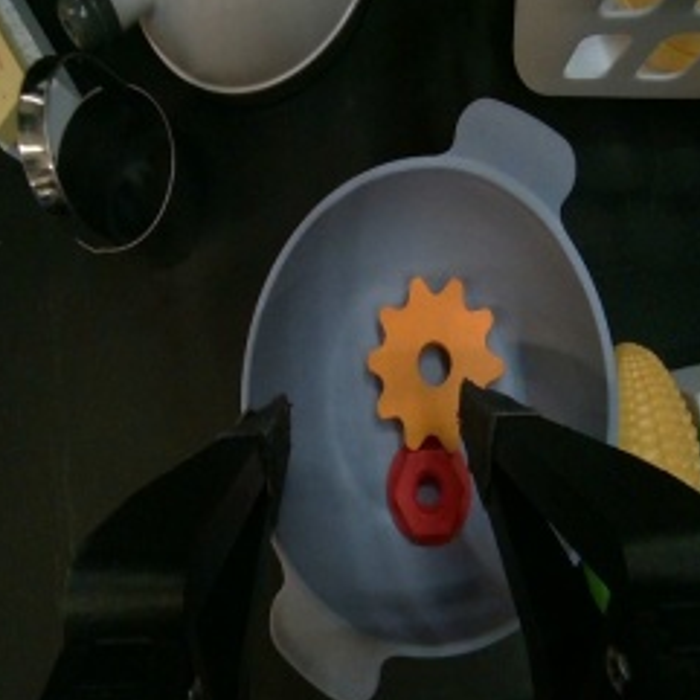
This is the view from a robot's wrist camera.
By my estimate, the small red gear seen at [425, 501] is 17.4 cm from the camera.
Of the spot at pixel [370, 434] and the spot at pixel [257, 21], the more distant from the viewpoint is the spot at pixel [257, 21].
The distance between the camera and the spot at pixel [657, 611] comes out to 7.0 cm.
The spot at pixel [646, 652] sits 6.7 cm from the camera.
